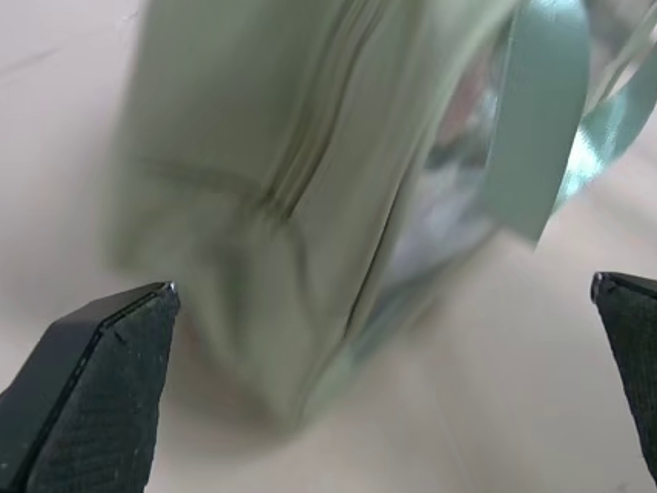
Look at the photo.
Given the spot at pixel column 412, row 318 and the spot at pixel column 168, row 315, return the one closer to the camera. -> Closer: the spot at pixel column 168, row 315
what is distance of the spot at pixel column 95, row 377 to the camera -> Depth: 2.8 inches.
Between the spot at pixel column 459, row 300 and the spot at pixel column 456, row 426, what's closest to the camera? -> Closer: the spot at pixel column 456, row 426
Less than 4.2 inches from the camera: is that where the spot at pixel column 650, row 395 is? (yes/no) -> yes
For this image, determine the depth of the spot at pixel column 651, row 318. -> 3.4 inches.
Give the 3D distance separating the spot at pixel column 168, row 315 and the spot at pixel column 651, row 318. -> Best guess: 3.0 inches.
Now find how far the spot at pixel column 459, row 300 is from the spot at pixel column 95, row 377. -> ~8.1 inches
